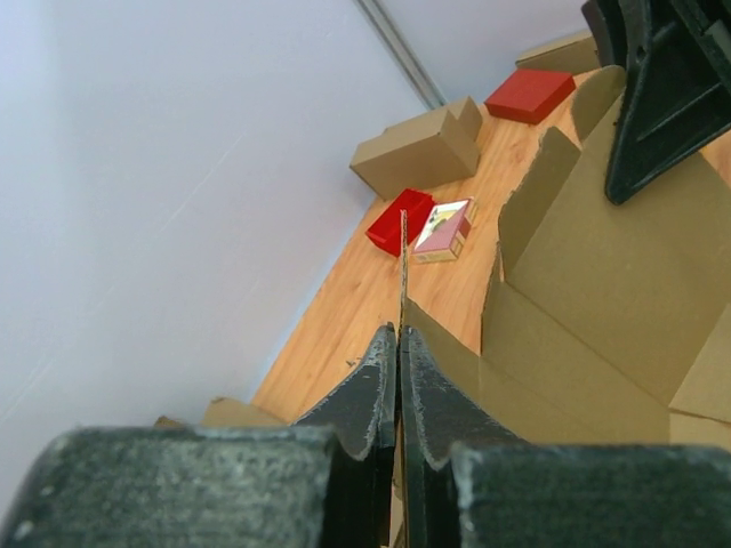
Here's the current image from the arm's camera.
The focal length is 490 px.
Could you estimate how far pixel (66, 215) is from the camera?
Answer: About 59.5cm.
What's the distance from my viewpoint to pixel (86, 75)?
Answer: About 61.0cm.
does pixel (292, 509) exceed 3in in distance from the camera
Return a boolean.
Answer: False
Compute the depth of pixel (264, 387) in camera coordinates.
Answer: About 71.7cm.
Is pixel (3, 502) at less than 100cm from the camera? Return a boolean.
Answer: True
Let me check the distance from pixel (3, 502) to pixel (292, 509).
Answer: About 68.7cm.
